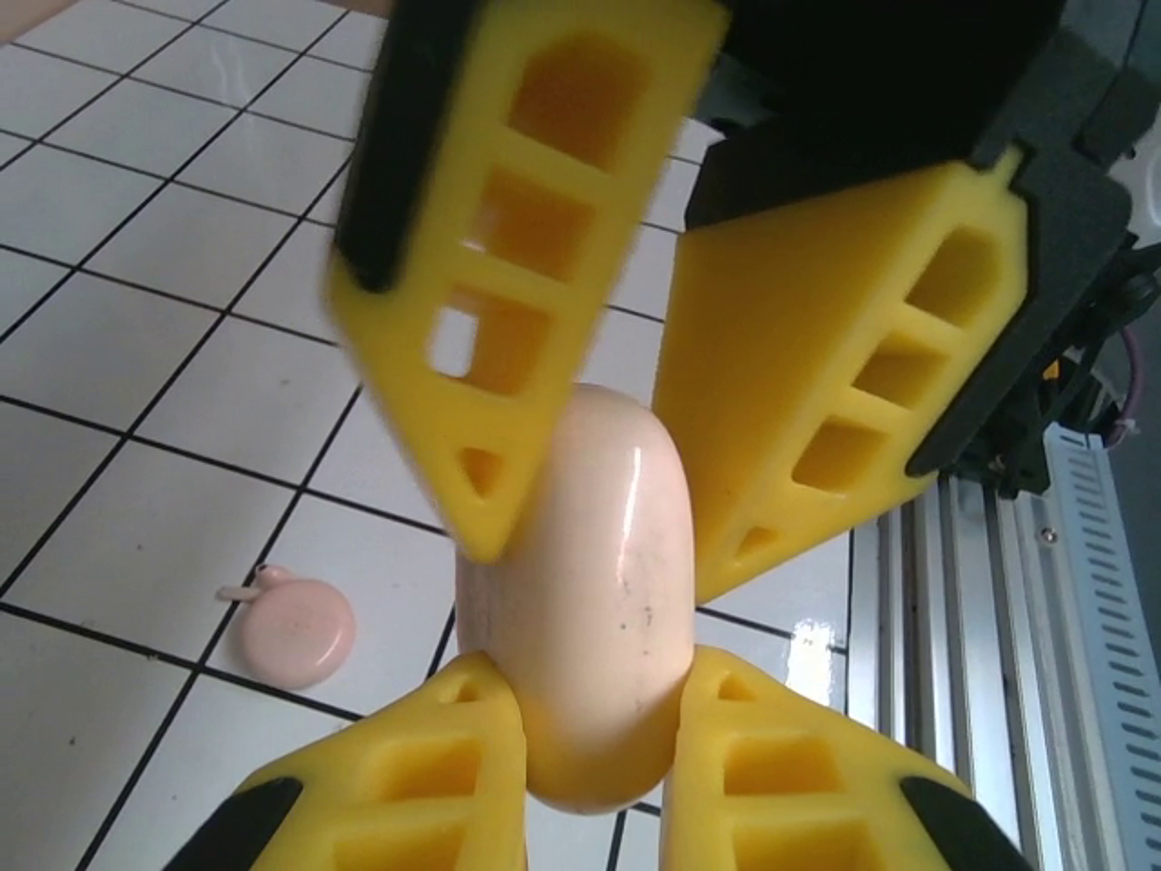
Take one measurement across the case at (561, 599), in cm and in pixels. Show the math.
Real span ≈ 3.1 cm
Endpoints: (456, 599), (693, 599)
Span in pixels = 693 - 456 = 237 px
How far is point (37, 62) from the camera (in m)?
0.559
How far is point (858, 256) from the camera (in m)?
0.082
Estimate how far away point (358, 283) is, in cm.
6.7
